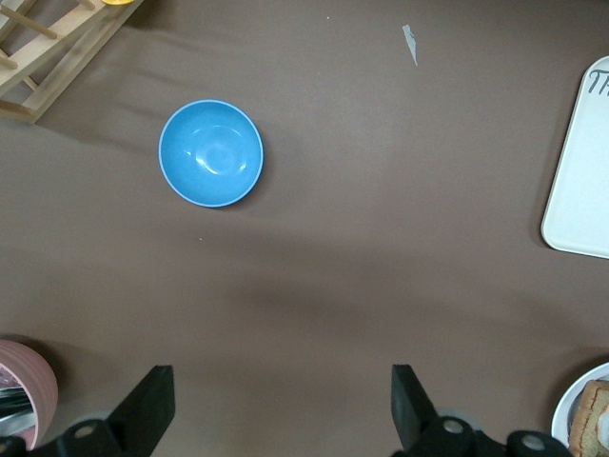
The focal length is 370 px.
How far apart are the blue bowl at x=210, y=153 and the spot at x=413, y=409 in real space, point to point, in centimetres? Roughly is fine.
46
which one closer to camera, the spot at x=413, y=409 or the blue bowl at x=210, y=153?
spot at x=413, y=409
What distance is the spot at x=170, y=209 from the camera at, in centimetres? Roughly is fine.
53
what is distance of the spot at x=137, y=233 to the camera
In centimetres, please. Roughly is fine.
54
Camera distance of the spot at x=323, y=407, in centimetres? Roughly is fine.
57
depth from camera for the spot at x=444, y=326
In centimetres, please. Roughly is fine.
55
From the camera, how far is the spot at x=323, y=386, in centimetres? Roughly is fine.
57
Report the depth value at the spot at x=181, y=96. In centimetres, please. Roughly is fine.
51
